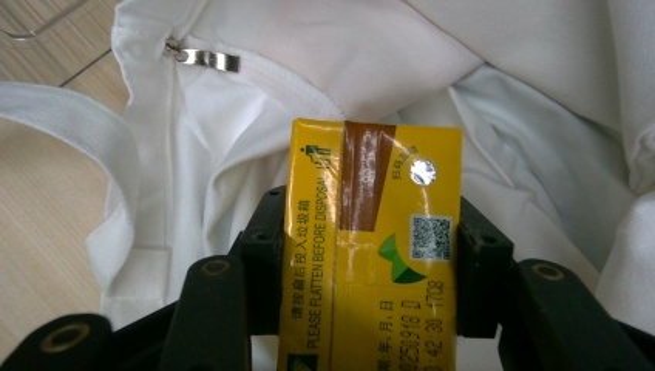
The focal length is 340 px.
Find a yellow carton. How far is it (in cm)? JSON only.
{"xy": [371, 218], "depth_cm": 7.8}
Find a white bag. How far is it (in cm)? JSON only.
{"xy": [385, 61], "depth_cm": 15.1}
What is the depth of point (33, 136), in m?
0.176
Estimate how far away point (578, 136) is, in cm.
15.7
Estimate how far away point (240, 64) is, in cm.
17.0
